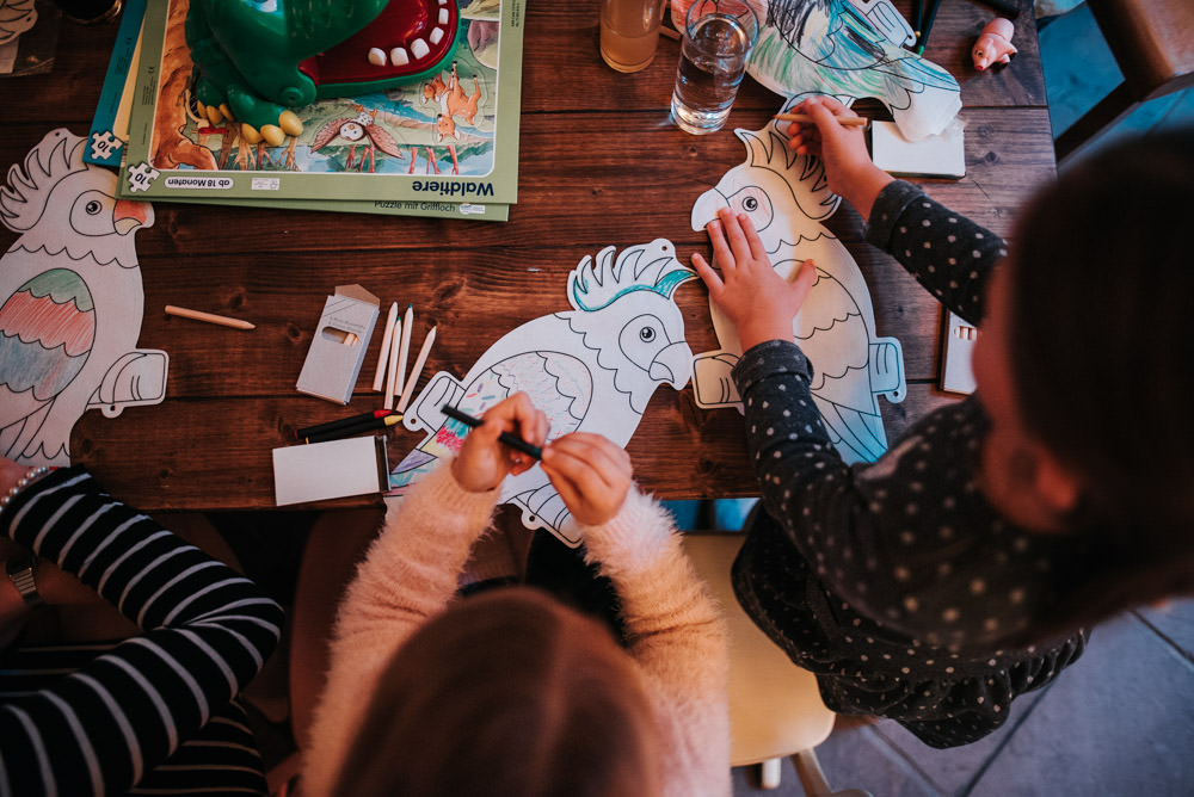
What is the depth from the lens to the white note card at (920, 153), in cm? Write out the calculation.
Edges: (870, 151), (964, 148)
Physical size across the view ≈ 12.7 cm
Size in pixels = √((964 − 870)² + (151 − 148)²) = 94 px
Focal length ≈ 640 px
Depth = focal length × physical size ÷ size in pixels = 640 × 12.7 ÷ 94 = 86.5 cm
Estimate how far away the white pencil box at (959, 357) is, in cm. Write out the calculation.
Edges: (959, 317), (956, 395)
Physical size across the view ≈ 9.8 cm
Size in pixels = √((959 − 956)² + (395 − 317)²) = 78 px
Depth = focal length × physical size ÷ size in pixels = 640 × 9.8 ÷ 78 = 80.4 cm
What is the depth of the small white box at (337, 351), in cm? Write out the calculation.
Edges: (361, 286), (321, 399)
Physical size across the view ≈ 14.6 cm
Size in pixels = √((361 − 321)² + (399 − 286)²) = 120 px
Depth = focal length × physical size ÷ size in pixels = 640 × 14.6 ÷ 120 = 77.9 cm
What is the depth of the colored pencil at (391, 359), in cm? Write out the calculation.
Edges: (397, 321), (387, 409)
Physical size across the view ≈ 10.8 cm
Size in pixels = √((397 − 387)² + (409 − 321)²) = 89 px
Depth = focal length × physical size ÷ size in pixels = 640 × 10.8 ÷ 89 = 77.7 cm
